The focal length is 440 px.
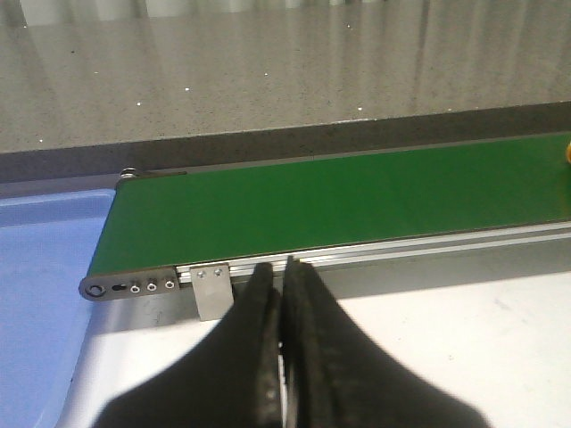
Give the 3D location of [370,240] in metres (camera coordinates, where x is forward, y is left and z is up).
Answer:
(0.394, -0.076, -0.042)

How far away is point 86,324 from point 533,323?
1.302 feet

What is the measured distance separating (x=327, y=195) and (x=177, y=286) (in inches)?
6.85

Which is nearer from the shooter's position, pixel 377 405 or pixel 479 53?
pixel 377 405

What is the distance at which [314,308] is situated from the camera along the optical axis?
0.300ft

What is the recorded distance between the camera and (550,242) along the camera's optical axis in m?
0.419

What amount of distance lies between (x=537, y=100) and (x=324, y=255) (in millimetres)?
371

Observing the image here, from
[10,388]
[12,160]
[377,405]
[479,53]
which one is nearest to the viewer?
[377,405]

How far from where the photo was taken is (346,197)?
449 millimetres

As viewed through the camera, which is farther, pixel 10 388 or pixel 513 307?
pixel 513 307

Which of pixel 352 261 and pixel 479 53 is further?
pixel 479 53

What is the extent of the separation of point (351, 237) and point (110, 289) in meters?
0.215

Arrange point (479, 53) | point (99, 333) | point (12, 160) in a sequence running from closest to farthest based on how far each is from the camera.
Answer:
point (99, 333) < point (12, 160) < point (479, 53)

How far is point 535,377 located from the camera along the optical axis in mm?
352

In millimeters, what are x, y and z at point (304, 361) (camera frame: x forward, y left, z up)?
(82, -3, -31)

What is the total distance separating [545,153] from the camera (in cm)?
49.5

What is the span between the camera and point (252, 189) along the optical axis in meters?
0.470

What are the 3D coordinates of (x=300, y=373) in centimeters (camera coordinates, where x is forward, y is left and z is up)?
(8.7, -0.3, -3.5)

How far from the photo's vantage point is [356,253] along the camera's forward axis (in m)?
0.395

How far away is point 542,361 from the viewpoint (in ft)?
1.192

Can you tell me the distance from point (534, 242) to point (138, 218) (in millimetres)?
381

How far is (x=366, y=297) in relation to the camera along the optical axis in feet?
1.414

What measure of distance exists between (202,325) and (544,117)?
1.603 feet
